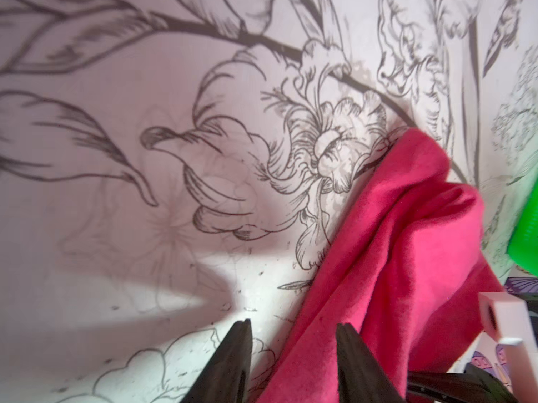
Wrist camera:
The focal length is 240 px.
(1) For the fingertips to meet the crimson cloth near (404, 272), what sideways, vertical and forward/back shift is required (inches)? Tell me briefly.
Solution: 2 inches right, 0 inches up and 1 inch forward.
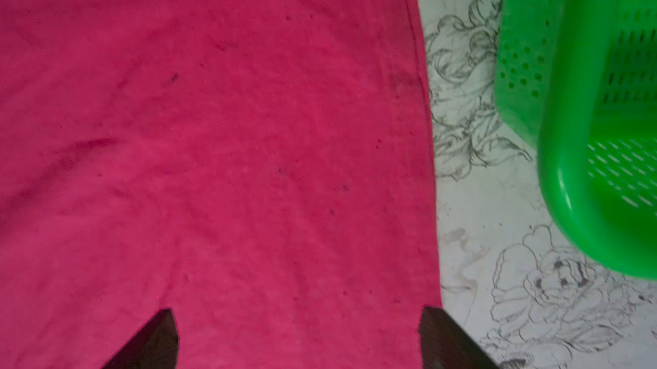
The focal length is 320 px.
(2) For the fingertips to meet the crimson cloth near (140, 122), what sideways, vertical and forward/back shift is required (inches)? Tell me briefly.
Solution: 4 inches left, 0 inches up and 5 inches forward.
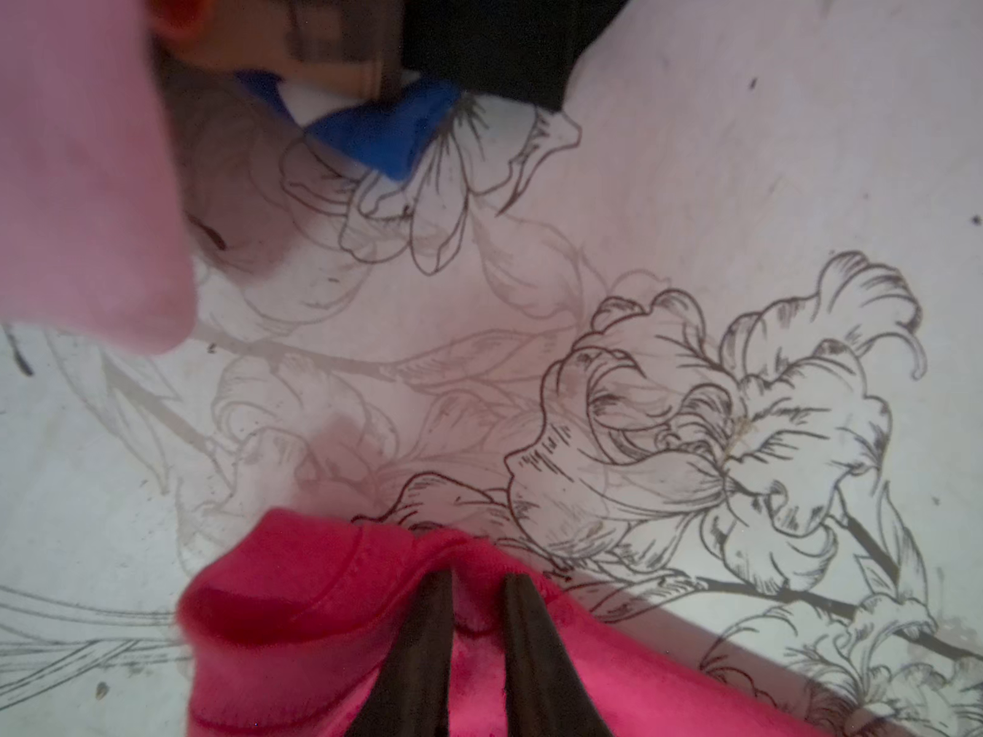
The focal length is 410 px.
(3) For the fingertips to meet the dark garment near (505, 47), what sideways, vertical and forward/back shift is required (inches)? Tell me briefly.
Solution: 0 inches right, 4 inches up and 1 inch forward.
